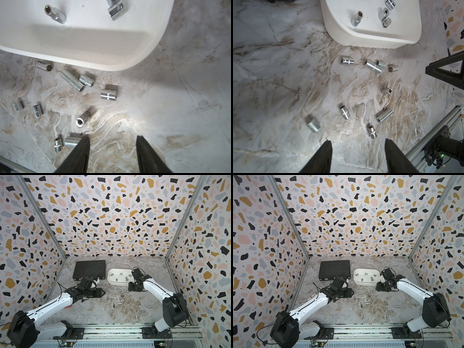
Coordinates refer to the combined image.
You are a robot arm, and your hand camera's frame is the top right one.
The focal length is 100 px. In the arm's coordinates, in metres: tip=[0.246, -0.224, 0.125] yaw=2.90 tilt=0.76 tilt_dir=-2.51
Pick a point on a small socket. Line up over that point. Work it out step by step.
Small socket: at (372, 131)
Going straight down, the gripper lands at: (329, 121)
Error right in the image ~ 0.098 m
Error up in the image ~ -0.029 m
Image right, in the arm's axes = (cos(yaw), sin(yaw)) = (cos(2.90), sin(2.90)) = (-0.971, 0.239)
Image up, in the arm's axes = (-sin(yaw), cos(yaw)) = (-0.239, -0.971)
Move = error right * image right + error up * image up = 0.098 * (-0.971, 0.239) + (-0.029) * (-0.239, -0.971) = (-0.088, 0.052) m
Goal = tip + move = (0.246, -0.224) + (-0.088, 0.052) = (0.158, -0.172) m
Distance to move = sqrt((-0.088)**2 + 0.052**2) = 0.102 m
Already lined up (within 0.02 m)? 0.102 >= 0.02, so no
